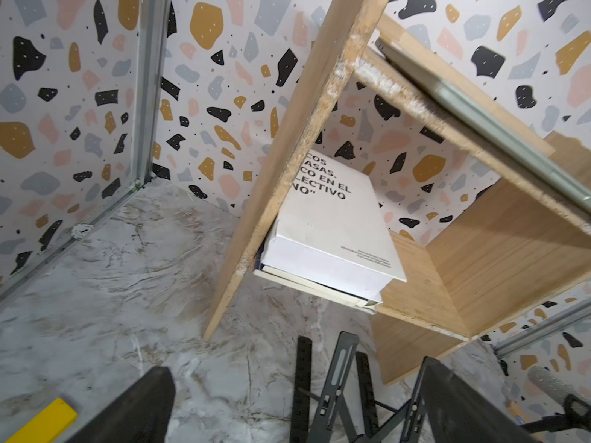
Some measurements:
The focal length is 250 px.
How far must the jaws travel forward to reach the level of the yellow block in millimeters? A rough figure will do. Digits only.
100

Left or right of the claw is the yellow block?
left

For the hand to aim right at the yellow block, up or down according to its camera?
down

